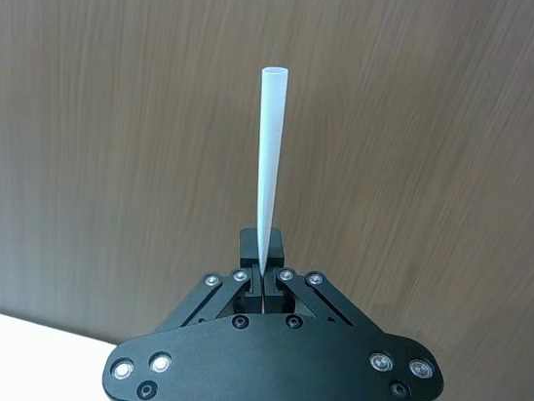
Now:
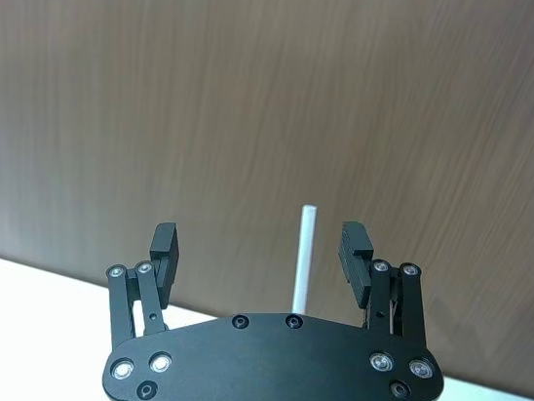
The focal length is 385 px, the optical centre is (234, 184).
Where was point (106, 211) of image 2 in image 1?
[48, 253]
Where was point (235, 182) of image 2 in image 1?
[175, 228]
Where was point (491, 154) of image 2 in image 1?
[418, 206]
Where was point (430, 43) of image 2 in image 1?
[357, 101]
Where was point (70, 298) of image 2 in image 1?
[13, 339]
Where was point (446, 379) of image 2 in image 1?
out of view
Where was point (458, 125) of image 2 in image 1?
[386, 178]
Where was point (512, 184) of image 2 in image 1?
[438, 234]
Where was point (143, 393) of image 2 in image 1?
on the gripper
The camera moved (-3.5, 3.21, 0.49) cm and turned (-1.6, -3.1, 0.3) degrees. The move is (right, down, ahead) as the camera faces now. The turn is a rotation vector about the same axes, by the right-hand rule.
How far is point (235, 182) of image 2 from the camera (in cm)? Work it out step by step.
Same point in image 1: (175, 228)
Lens distortion: small
With the camera's turn undone = (175, 228) rotated by (1.6, 3.1, -0.3) degrees = (197, 217)
Disparity in x = 197 - 235 = -38 px
Pixels from centre = 197 - 234 = -37 px
Depth = (focal length × move right - pixels from centre × move ahead) / disparity = (385 × (-3.5) - (-37) × 0.49) / (-38) = (-1347.5 - (-18.13)) / (-38) = -1329.37 / (-38) = 35.0 cm
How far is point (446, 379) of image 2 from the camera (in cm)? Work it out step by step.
Same point in image 1: out of view, so can't triangulate
Depth ≈ 37.8 cm
